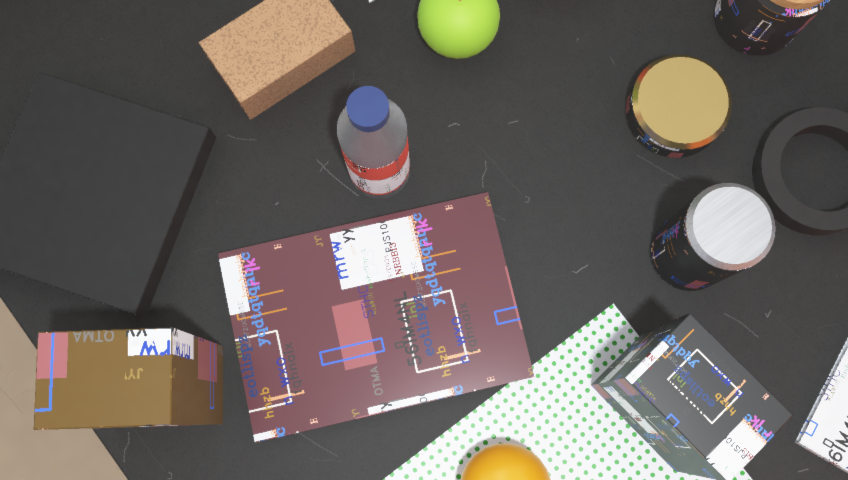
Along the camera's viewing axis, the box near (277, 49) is 80.1 centimeters out.
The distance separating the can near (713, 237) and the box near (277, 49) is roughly 38.7 centimeters.
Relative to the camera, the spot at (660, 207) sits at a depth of 82.3 centimeters.
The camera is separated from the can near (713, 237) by 69.3 centimeters.
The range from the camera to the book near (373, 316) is 79.5 centimeters.
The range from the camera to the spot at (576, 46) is 85.1 centimeters.
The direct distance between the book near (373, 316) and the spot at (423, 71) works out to 22.5 centimeters.
